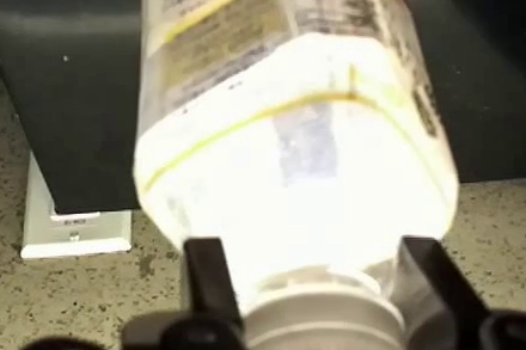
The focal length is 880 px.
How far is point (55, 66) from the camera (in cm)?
38.5
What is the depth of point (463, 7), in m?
0.36
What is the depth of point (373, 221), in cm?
16.8
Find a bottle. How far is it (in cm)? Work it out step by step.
Position in the image: (294, 165)
Opposite edges: (134, 172), (429, 89)
Size in pixels = √((429 − 134)² + (172 − 89)²) = 306 px
Physical size ≈ 6.4 cm
Distance = focal length × physical size / size in pixels = 880 × 6.4 / 306 = 18.4 cm
